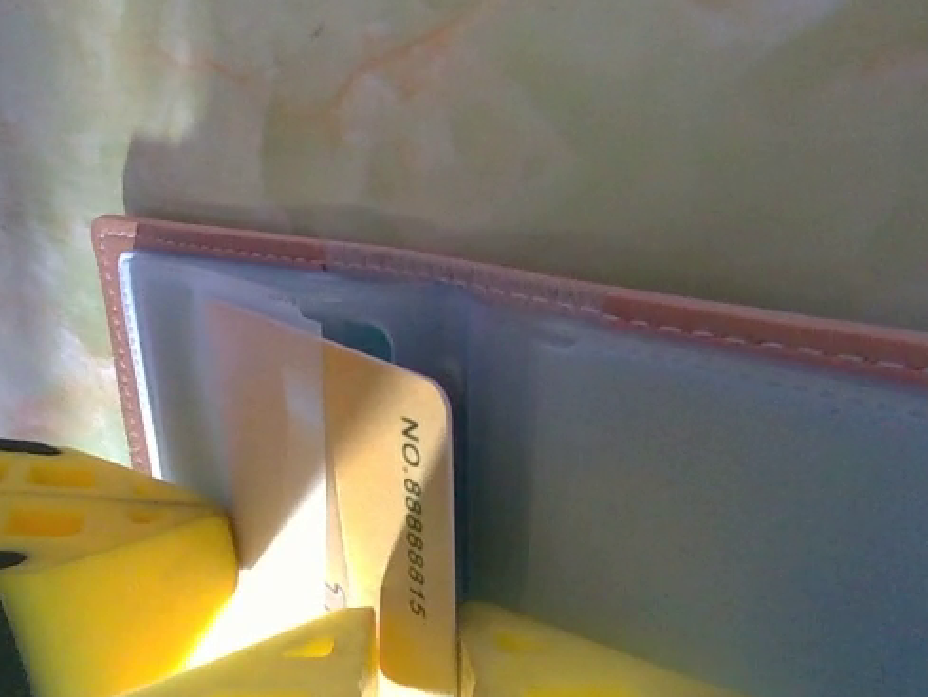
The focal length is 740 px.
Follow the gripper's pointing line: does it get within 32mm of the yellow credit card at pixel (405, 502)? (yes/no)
Yes

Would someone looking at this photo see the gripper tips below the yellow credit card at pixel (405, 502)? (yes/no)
Yes

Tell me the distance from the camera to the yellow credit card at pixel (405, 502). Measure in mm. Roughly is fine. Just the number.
90

